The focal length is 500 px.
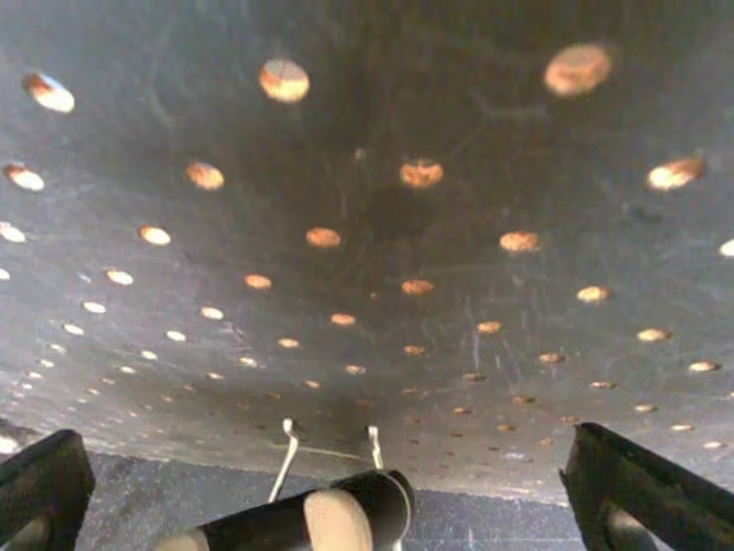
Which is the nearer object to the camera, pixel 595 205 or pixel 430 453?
pixel 595 205

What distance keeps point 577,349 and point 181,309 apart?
0.262 ft

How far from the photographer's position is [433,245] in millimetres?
73

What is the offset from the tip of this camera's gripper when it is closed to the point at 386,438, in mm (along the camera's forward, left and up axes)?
(85, -16, -23)

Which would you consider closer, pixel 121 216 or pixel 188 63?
pixel 188 63

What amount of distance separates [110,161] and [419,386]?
9.1 cm

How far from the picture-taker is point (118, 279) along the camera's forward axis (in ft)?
0.301

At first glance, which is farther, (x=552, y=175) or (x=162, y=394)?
(x=162, y=394)

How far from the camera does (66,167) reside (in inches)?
2.51

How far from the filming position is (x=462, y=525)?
245mm

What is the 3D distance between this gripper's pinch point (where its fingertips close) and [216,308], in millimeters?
36

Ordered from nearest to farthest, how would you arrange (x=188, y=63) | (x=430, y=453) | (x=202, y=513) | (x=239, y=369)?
(x=188, y=63), (x=239, y=369), (x=430, y=453), (x=202, y=513)

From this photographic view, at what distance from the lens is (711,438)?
141mm

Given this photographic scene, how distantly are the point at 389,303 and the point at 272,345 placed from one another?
1.40 inches

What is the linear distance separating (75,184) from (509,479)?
0.209m

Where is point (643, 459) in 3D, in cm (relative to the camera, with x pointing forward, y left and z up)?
(8.0, -4.2, -2.8)

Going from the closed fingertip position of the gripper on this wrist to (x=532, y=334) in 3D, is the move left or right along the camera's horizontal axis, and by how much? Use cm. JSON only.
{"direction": "right", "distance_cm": 4.0}

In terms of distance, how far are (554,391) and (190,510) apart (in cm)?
21.3

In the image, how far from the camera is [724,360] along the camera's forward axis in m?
0.098

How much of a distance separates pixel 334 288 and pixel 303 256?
0.036 ft

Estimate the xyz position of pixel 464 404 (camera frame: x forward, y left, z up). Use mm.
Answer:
(138, -26, -35)

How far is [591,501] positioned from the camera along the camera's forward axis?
0.295ft

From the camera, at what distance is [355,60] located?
0.047m

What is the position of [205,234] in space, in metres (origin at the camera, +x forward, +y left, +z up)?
(0.075, 0.025, 0.006)

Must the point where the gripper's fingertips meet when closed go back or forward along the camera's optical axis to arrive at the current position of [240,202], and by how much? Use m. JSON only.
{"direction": "back", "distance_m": 0.028}

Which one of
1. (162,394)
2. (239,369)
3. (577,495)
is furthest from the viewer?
(162,394)

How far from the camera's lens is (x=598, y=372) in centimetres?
10.9
